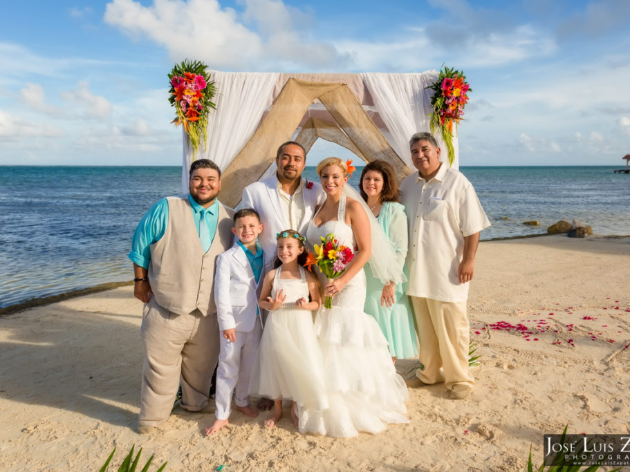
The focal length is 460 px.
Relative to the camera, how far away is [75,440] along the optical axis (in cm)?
376

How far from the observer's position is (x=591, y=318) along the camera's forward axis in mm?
6643

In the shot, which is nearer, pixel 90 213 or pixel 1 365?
pixel 1 365

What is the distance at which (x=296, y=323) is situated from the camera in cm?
363

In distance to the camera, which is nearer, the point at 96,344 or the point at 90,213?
the point at 96,344

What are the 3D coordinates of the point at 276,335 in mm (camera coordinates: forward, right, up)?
(3612, -296, -778)

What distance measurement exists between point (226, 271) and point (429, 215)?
1.87 meters

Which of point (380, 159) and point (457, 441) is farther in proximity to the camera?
point (380, 159)

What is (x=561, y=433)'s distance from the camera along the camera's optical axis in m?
3.57

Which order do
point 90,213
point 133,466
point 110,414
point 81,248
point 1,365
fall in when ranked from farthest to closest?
point 90,213 → point 81,248 → point 1,365 → point 110,414 → point 133,466

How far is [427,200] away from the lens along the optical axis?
4206mm

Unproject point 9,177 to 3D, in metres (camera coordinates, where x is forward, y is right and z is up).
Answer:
(60.41, -39.37, 7.58)

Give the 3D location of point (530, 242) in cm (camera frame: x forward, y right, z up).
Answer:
(1423, 672, -21)

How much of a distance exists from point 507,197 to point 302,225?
33899mm

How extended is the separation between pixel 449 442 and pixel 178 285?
2456 millimetres

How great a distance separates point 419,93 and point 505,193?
35879mm

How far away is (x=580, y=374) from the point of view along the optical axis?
468 cm

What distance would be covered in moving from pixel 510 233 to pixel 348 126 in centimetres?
1460

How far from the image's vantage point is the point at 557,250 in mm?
12625

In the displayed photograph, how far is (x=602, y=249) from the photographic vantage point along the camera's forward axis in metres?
12.5

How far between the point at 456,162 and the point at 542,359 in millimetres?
2419

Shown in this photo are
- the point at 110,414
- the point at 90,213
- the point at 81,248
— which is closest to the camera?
the point at 110,414

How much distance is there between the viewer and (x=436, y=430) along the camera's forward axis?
371 centimetres
